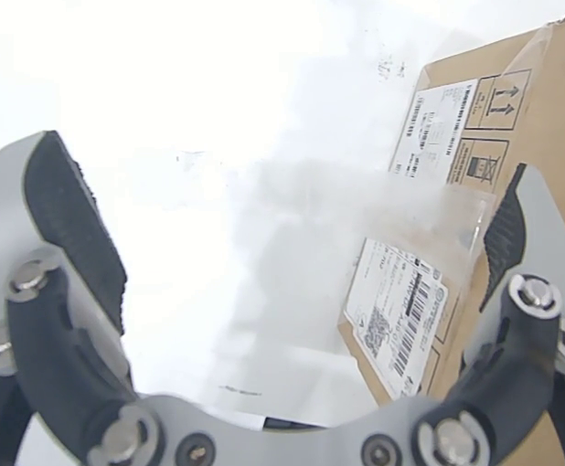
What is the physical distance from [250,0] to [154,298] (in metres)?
0.251

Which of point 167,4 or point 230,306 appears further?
point 230,306

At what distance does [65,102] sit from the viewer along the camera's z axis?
0.321 metres

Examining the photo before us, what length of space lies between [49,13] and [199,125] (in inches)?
5.54

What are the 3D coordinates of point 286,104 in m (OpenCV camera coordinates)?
(0.003, -0.102, 0.341)

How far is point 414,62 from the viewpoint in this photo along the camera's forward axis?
1.125 ft

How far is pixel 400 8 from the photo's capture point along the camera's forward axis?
33.0cm

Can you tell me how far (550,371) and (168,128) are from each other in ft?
1.012

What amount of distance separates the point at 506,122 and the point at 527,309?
0.164m

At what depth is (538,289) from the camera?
0.091 metres

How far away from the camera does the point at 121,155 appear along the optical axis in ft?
1.105

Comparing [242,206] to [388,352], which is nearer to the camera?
[388,352]

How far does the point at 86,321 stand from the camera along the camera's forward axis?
3.70 inches

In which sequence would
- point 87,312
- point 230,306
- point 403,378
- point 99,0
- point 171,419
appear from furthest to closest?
1. point 230,306
2. point 99,0
3. point 403,378
4. point 87,312
5. point 171,419

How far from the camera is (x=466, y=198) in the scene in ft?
0.789

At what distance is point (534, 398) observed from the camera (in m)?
0.077

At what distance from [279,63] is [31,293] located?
28.8 centimetres

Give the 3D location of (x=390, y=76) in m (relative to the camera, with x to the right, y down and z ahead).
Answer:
(0.090, -0.128, 0.344)

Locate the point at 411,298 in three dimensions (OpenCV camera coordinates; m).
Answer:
(0.079, 0.039, 0.277)

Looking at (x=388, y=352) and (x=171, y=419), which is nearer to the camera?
(x=171, y=419)

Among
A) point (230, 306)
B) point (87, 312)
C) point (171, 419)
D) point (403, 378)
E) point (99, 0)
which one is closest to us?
point (171, 419)

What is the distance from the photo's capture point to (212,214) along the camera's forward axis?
0.357 m

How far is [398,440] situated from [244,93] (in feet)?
1.001
